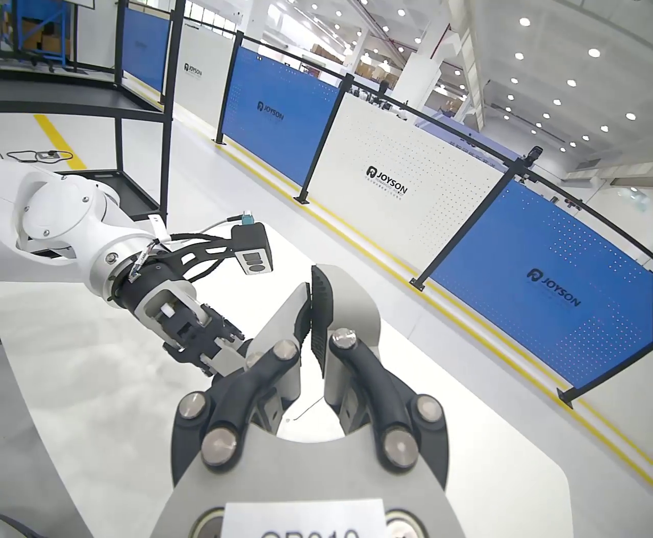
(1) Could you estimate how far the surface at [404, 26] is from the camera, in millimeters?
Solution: about 4484 millimeters
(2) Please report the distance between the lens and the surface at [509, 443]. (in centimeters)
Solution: about 47.2 centimeters
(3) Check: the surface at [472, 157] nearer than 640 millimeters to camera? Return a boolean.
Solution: false
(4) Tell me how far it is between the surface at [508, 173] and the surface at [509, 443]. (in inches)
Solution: about 53.0 inches
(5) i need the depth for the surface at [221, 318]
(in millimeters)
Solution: about 215 millimeters
